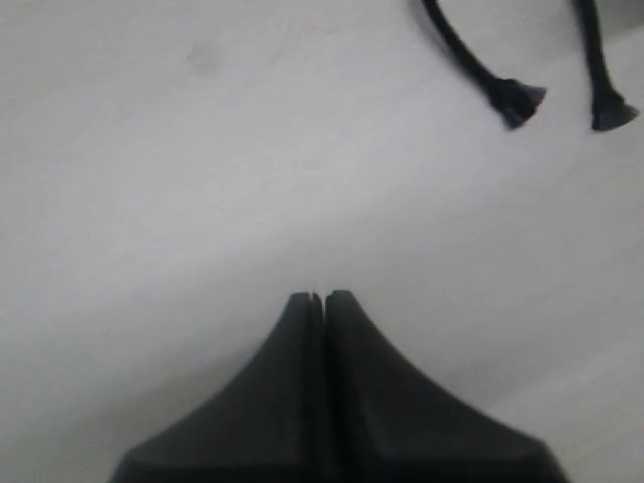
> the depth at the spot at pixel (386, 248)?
I'd say 0.25 m.
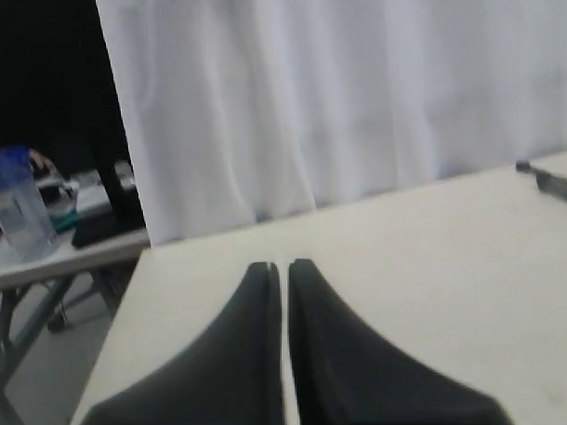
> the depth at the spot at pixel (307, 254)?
I'd say 0.59 m.
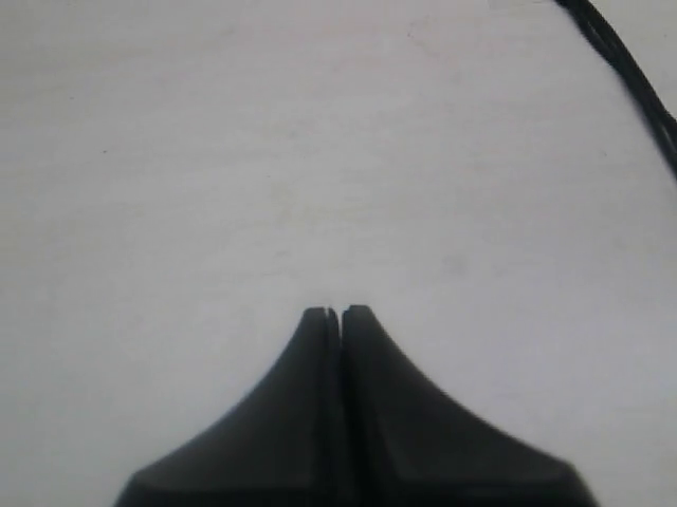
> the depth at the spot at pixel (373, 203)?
I'd say 0.43 m.
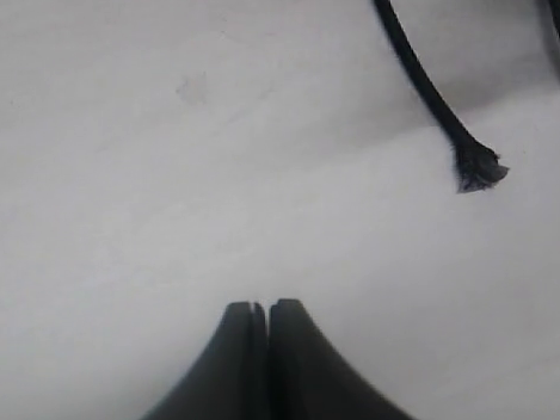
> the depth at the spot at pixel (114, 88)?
I'd say 0.28 m.
